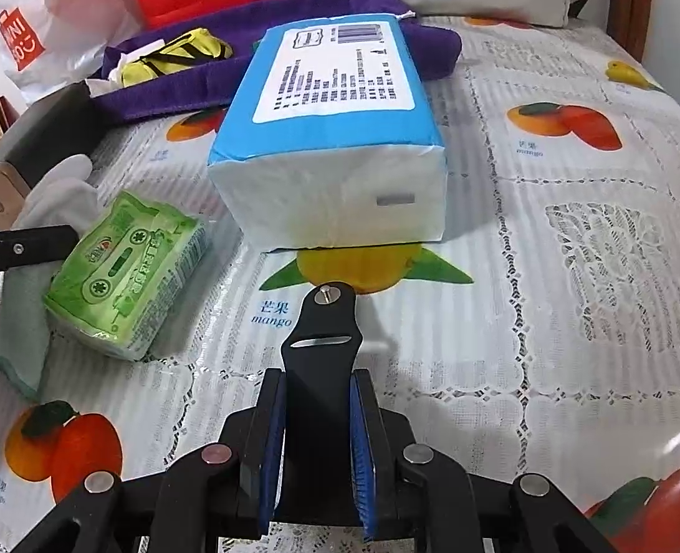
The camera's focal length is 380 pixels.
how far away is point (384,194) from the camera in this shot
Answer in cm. 14.5
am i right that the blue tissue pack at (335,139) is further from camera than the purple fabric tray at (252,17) nope
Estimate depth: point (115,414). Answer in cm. 13.6
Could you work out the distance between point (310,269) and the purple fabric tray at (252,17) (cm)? 38.5
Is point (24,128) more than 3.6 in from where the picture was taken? yep
